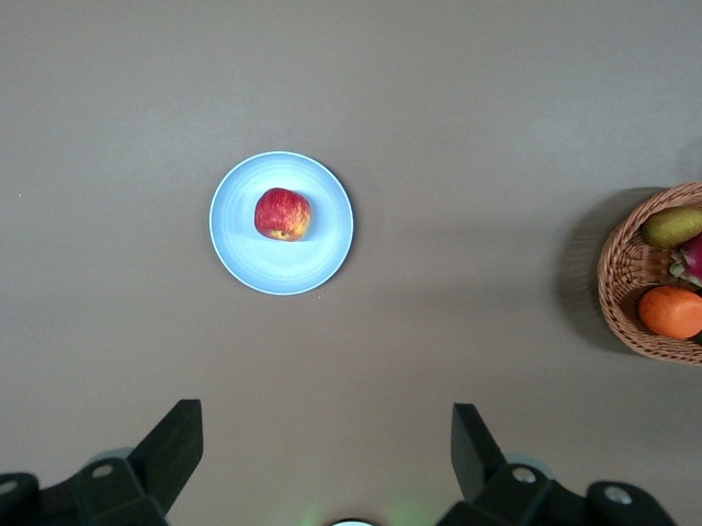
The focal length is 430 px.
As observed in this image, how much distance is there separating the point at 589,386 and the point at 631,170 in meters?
0.33

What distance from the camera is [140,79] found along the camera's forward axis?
572 mm

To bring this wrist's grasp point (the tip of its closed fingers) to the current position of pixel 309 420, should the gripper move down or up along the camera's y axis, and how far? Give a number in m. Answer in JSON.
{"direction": "down", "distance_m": 0.179}

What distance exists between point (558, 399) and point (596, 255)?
0.756 feet

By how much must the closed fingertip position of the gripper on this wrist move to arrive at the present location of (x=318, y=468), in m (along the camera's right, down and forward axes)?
(-0.048, 0.263, 0.522)

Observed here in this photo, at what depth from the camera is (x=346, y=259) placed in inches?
24.38

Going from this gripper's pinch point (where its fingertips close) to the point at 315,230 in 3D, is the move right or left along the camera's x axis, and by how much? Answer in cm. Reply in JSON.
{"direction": "left", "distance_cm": 4.5}

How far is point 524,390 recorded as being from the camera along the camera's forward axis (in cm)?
65.9

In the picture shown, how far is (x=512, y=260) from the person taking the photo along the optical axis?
0.62m

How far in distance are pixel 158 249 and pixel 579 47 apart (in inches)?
25.49

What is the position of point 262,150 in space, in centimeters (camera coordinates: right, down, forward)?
(-12.7, -16.3, 59.0)

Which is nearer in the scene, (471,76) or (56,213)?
(471,76)

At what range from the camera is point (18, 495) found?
0.09m

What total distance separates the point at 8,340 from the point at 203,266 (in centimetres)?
33.0

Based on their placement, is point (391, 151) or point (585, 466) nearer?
point (391, 151)

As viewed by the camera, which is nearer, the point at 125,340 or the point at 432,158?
the point at 432,158

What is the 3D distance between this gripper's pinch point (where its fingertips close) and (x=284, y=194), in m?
0.40

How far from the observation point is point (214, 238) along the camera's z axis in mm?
591

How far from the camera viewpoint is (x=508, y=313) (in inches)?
24.99

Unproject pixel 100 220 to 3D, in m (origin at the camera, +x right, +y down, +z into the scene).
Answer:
(-0.367, -0.068, 0.610)

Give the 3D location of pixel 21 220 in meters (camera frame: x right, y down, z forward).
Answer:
(-0.482, -0.068, 0.610)

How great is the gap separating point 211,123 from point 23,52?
0.26 m

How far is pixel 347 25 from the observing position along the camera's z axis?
1.835 feet

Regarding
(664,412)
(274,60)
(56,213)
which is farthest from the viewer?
(664,412)

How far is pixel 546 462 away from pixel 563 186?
43.9 cm

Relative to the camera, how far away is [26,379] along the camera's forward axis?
2.160ft

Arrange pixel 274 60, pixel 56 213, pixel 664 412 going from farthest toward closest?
pixel 664 412 > pixel 56 213 > pixel 274 60
